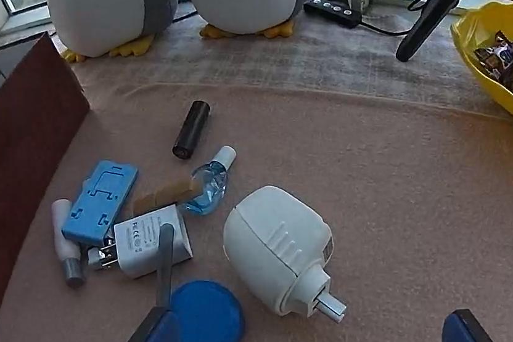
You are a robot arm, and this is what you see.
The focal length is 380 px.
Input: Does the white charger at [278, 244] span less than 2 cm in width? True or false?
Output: false
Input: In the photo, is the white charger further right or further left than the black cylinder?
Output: right
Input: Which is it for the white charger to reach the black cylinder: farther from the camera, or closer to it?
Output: farther
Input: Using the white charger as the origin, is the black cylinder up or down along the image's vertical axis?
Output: up
